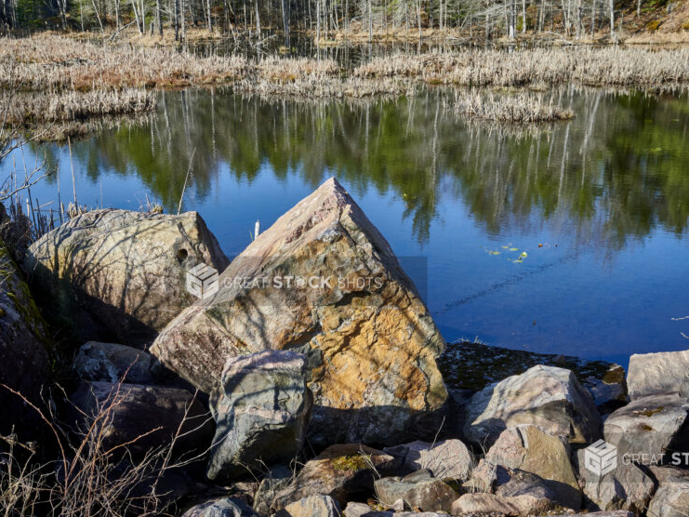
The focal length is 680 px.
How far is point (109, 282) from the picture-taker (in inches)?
219

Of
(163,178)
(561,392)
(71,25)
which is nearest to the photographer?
(561,392)

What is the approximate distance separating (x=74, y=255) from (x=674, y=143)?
44.9 feet

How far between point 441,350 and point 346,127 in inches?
528

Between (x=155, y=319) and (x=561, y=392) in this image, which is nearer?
(x=561, y=392)

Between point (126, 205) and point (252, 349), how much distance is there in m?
7.23

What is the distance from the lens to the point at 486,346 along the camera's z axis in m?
6.52

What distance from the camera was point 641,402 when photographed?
4593mm

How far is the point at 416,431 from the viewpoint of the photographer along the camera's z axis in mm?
4752

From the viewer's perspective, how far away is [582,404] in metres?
4.55

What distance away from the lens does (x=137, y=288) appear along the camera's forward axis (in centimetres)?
556

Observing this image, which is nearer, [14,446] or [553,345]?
[14,446]

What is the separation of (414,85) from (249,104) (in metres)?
6.23

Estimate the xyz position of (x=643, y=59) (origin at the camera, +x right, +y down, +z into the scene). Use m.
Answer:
(10.08, -6.72, 23.95)

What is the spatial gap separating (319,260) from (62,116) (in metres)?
14.4

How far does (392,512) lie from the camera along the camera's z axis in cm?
332

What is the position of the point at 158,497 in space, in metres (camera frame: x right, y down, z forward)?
(-0.94, 1.20, 3.35)

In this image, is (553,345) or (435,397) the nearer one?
(435,397)

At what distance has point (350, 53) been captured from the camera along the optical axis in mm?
34685

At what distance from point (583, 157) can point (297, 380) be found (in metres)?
11.8

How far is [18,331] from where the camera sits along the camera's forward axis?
3.97 meters

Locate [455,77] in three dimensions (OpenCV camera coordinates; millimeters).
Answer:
(3781, -6212, 24009)

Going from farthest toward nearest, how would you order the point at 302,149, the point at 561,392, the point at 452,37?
1. the point at 452,37
2. the point at 302,149
3. the point at 561,392
